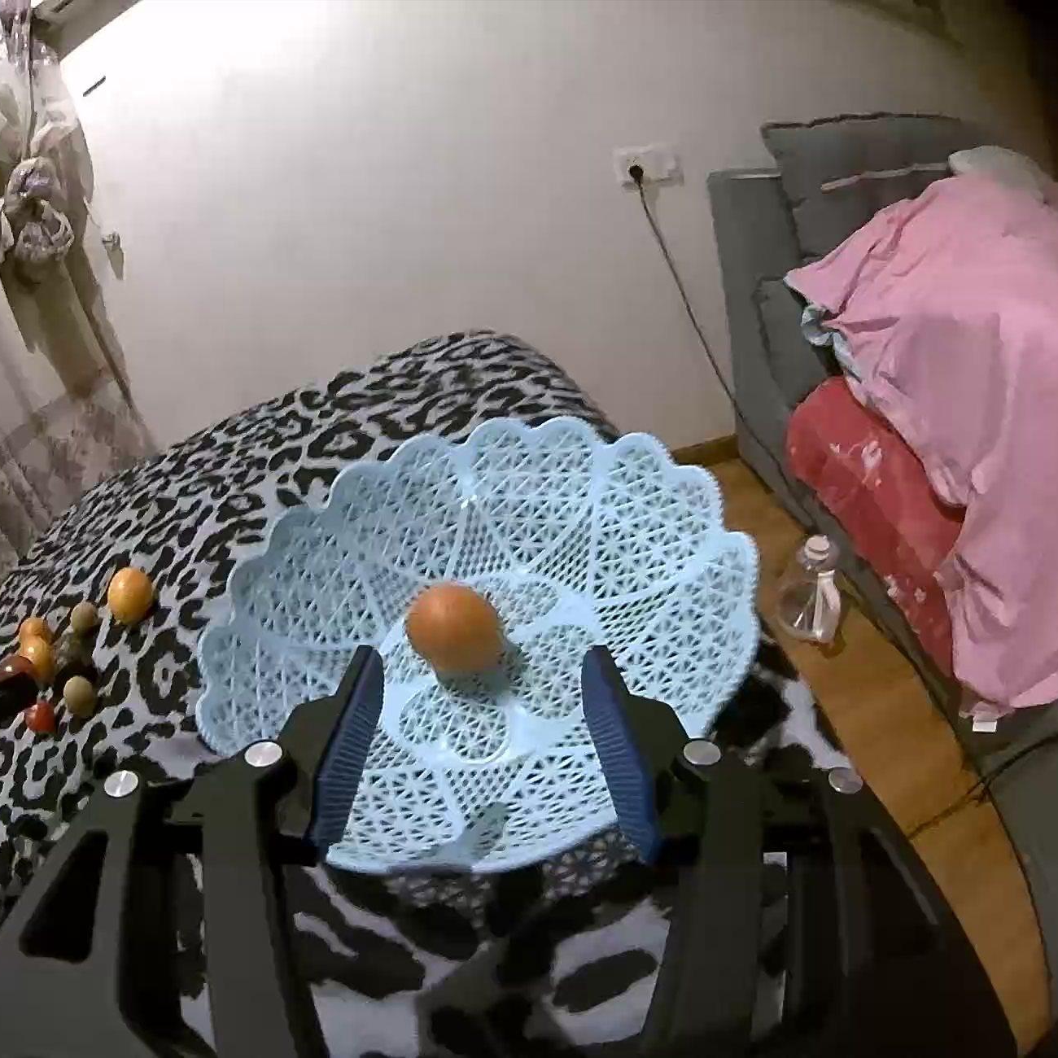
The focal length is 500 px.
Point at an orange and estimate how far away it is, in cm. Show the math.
Position in the image: (453, 627)
Opposite edges: (437, 584), (470, 676)
Span in pixels = sqrt((470 - 437)^2 + (676 - 584)^2) = 98 px
Real span: about 4.0 cm
Distance = focal length * real span / span in pixels = 500 * 4.0 / 98 = 20.4 cm
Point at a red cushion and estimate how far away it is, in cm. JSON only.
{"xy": [867, 479], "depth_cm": 78.2}
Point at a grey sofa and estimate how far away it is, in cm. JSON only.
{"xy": [753, 268], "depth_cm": 99.9}
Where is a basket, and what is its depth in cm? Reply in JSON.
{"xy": [606, 520], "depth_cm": 23.1}
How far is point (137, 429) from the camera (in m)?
1.213
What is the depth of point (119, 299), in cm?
102.7
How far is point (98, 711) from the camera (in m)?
0.248
